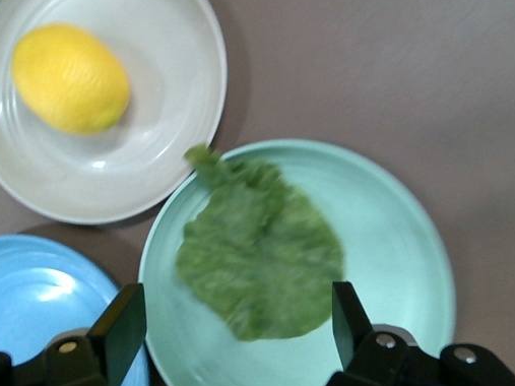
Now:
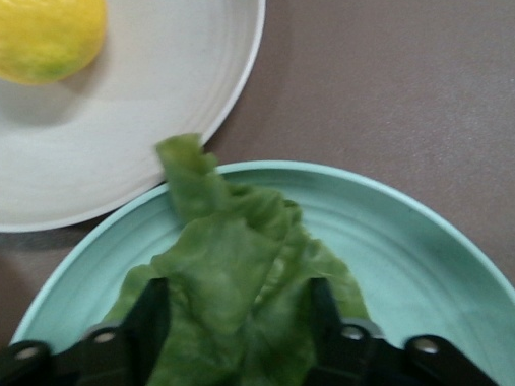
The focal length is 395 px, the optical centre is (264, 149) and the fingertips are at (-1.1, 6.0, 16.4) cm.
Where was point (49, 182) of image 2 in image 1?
[124, 185]
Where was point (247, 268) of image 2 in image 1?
[251, 209]
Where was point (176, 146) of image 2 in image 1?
[195, 152]
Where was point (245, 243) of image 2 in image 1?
[246, 196]
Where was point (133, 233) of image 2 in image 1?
[184, 203]
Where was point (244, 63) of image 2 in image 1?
[220, 81]
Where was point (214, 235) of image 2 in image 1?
[228, 195]
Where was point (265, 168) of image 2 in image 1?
[250, 150]
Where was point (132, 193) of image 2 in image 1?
[177, 181]
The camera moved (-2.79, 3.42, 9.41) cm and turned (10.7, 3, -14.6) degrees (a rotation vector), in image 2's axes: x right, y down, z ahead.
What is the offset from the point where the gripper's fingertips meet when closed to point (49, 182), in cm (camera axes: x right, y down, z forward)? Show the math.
Match in image 1: (124, 185)
Lens distortion: small
Corrected for the turn = (124, 185) rotated by (-10.7, -3, 14.6) degrees = (82, 221)
Disparity in y = 221 - 182 = 39 px
Pixels from centre = 221 - 149 = 72 px
Depth = (focal length * move down - pixels from centre * move ahead) / disparity = (395 * 3.42 - 72 * 9.41) / 39 = (1350.9 - 677.52) / 39 = 673.38 / 39 = 17.3 cm
Right of the camera = (x - centre x) * depth / focal length = (49 - 264) * 17.3 / 395 = -9.4 cm
Down from the camera = (y - centre y) * depth / focal length = (182 - 149) * 17.3 / 395 = 1.4 cm
Offset = (right, down, depth) - fingertips = (-9.4, 1.4, 17.3) - (-1.1, 6.0, 16.4) = (-8.3, -4.6, 0.9) cm
Between the fingers? no
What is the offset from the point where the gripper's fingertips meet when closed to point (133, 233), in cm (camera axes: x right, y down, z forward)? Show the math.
Match in image 1: (184, 203)
Lens distortion: small
Corrected for the turn = (184, 203) rotated by (-10.7, -3, 14.6) degrees = (137, 255)
Disparity in y = 255 - 233 = 22 px
Pixels from centre = 255 - 149 = 106 px
Depth = (focal length * move down - pixels from centre * move ahead) / disparity = (395 * 3.42 - 106 * 9.41) / 22 = (1350.9 - 997.46) / 22 = 353.44 / 22 = 16.1 cm
Right of the camera = (x - centre x) * depth / focal length = (133 - 264) * 16.1 / 395 = -5.3 cm
Down from the camera = (y - centre y) * depth / focal length = (233 - 149) * 16.1 / 395 = 3.4 cm
Offset = (right, down, depth) - fingertips = (-5.3, 3.4, 16.1) - (-1.1, 6.0, 16.4) = (-4.2, -2.6, -0.3) cm
Between the fingers? no
